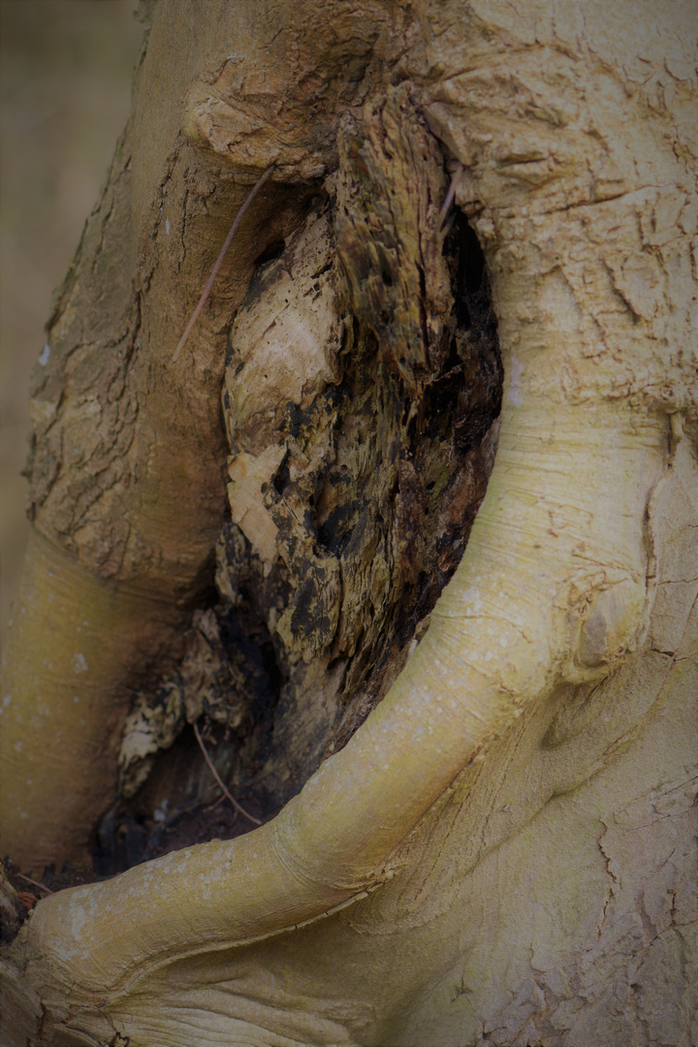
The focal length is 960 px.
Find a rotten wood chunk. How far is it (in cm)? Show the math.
Pixel: (344, 459)
Edges: (266, 809), (407, 87)
Apparent size = sqrt((407 - 266)^2 + (809 - 87)^2) = 736 px
Actual size: about 33.3 cm
Depth = focal length * actual size / apparent size = 960 * 33.3 / 736 = 43.4 cm
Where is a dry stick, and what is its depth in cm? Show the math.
Pixel: (220, 262)
Edges: (174, 363), (272, 164)
Apparent size = sqrt((272 - 174)^2 + (363 - 164)^2) = 222 px
Actual size: about 10.5 cm
Depth = focal length * actual size / apparent size = 960 * 10.5 / 222 = 45.4 cm
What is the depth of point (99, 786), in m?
0.574
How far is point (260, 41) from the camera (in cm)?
38.0
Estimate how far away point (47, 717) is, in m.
0.559
